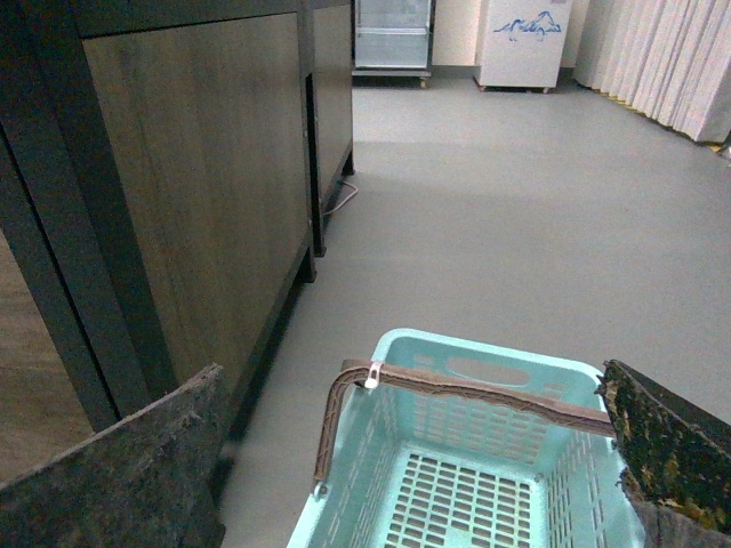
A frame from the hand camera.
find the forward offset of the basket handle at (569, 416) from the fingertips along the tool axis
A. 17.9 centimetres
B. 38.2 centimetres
A

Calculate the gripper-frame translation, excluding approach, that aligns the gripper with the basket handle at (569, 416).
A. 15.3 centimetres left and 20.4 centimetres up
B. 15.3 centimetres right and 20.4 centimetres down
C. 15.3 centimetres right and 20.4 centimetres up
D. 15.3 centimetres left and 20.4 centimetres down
B

